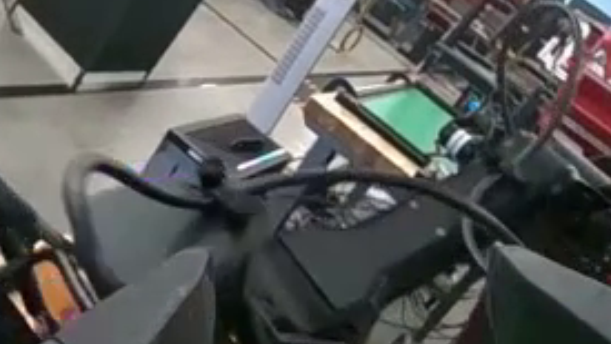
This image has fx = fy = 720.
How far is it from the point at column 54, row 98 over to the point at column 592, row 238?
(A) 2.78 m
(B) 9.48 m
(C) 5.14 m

A

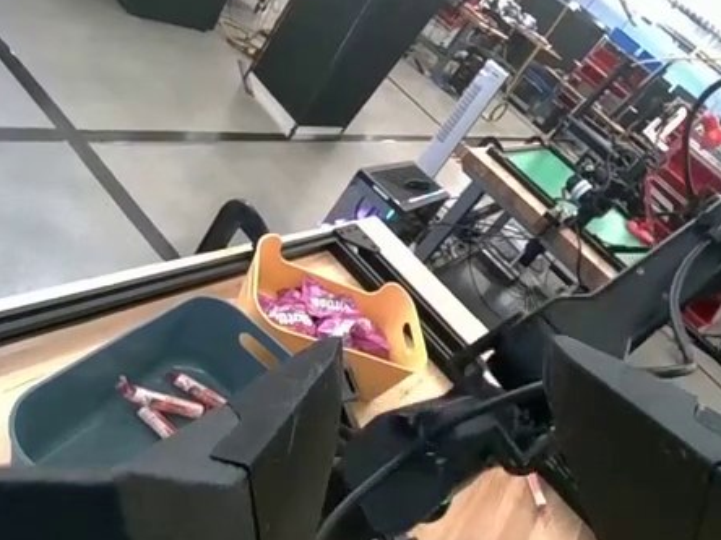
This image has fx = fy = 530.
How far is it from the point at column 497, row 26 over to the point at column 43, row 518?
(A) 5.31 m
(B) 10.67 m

A

